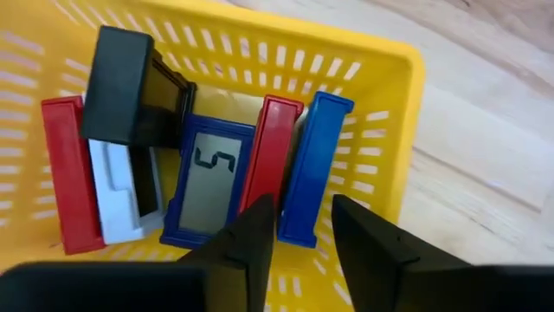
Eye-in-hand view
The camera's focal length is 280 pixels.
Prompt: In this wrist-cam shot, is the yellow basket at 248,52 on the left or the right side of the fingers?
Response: left

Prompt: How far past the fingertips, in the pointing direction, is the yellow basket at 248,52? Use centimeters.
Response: 1.7cm

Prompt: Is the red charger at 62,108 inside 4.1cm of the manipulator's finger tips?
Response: no

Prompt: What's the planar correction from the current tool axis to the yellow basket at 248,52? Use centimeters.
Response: 2.1cm left, then 5.6cm up

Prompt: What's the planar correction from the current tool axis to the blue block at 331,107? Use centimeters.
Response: 1.0cm right, then 3.6cm up

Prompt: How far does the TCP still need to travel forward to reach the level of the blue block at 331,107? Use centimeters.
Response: 1.2cm

